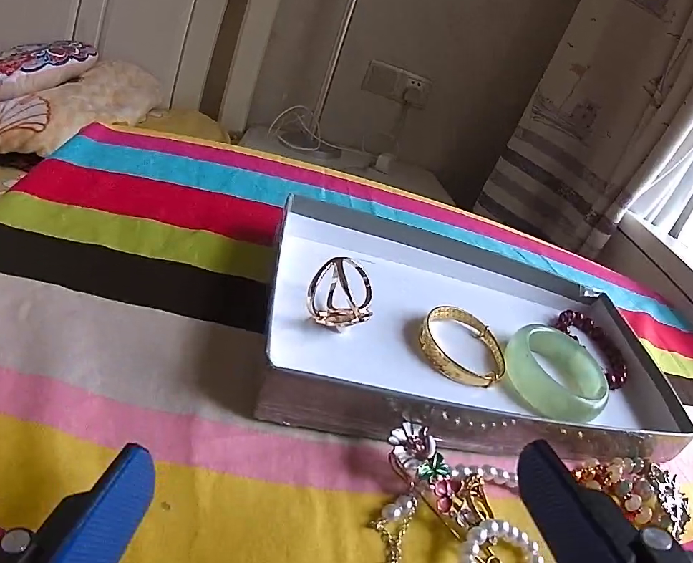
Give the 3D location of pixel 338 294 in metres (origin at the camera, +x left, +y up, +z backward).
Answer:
(0.005, -0.007, -0.264)

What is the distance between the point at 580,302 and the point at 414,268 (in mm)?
167

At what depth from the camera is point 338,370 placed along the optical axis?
21.1cm

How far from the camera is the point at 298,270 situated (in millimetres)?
271

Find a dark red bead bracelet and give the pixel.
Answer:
[595,340]

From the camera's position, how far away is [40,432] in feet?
0.43

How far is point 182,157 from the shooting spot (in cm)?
38.1

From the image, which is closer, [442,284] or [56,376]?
[56,376]

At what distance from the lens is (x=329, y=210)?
307 mm

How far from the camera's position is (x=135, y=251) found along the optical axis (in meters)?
0.24

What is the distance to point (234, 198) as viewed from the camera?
339 mm

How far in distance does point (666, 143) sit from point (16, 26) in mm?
1515

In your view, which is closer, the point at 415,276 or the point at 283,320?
the point at 283,320

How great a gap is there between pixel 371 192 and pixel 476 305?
18.5 cm

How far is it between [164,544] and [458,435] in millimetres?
131

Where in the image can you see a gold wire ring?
(340,296)

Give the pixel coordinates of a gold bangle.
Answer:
[461, 344]

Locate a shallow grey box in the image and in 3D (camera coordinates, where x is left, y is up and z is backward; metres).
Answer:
(452,422), at (-0.046, -0.060, -0.179)

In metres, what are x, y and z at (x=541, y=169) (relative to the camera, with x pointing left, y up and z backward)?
(-0.418, 0.248, -0.866)

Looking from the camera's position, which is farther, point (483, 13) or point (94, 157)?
point (483, 13)

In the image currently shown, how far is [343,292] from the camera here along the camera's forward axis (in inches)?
10.43

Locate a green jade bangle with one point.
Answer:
(556, 371)
